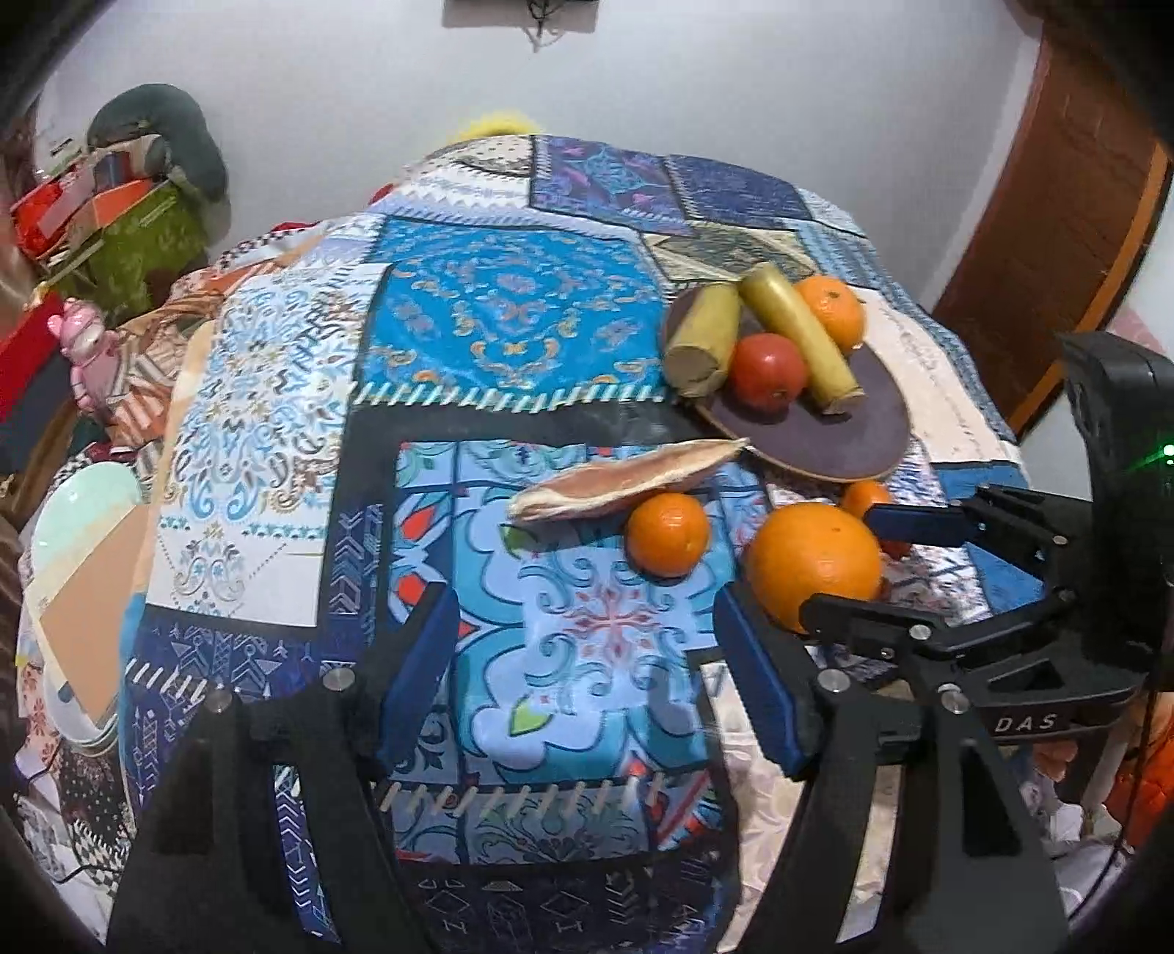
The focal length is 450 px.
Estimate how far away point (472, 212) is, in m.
0.396
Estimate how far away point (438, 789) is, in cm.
13.1
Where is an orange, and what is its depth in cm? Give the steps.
Position in the image: (666, 534)
Edge pixels: (667, 492), (667, 577)
Span in the image = 577 − 492 = 85 px
True span ≈ 3.6 cm
Distance from the camera = focal length × true span ÷ span in the image = 450 × 3.6 ÷ 85 = 19.1 cm
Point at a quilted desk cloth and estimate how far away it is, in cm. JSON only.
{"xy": [454, 343], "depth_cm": 25.9}
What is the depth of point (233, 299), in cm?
22.0
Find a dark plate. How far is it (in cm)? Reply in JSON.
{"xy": [862, 445], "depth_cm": 26.3}
